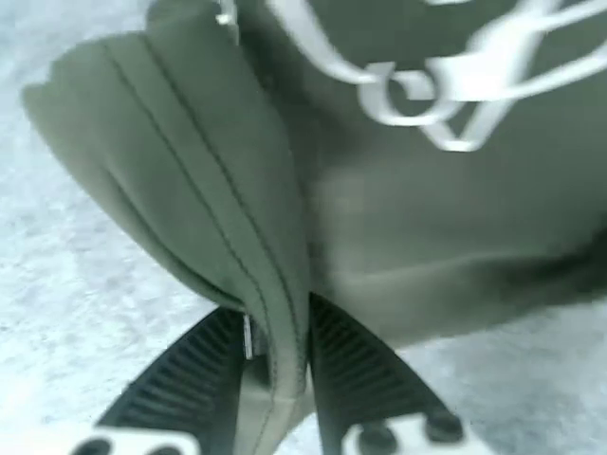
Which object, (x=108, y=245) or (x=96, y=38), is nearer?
(x=96, y=38)

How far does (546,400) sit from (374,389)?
18.0 centimetres

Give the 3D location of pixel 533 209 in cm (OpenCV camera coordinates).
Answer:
(8.6, -0.7, 16.0)

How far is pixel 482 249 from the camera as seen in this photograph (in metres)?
0.169

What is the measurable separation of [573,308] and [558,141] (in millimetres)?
90

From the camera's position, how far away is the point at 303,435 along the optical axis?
22.3 centimetres

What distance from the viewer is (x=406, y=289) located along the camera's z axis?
17.6 cm

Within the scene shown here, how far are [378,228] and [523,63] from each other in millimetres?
71

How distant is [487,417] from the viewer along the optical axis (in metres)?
0.222

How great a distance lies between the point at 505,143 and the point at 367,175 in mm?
48

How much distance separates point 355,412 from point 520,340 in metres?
0.152

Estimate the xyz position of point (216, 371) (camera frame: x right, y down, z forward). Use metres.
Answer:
(-0.019, 0.032, 0.097)

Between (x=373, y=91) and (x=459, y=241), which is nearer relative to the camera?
(x=373, y=91)

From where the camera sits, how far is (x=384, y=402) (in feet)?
0.284

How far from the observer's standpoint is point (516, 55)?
5.22 inches

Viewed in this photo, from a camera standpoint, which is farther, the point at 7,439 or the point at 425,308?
the point at 7,439

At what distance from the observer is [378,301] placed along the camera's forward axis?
6.96 inches

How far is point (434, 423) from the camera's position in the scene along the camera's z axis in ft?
0.253

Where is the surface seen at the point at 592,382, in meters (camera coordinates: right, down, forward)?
(0.148, 0.079, 0.219)

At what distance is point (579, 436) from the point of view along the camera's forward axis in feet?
0.770

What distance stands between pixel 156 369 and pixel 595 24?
156 millimetres

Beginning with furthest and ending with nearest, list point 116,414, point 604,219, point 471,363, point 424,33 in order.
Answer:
1. point 471,363
2. point 604,219
3. point 424,33
4. point 116,414

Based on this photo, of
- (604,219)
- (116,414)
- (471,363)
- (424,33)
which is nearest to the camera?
(116,414)
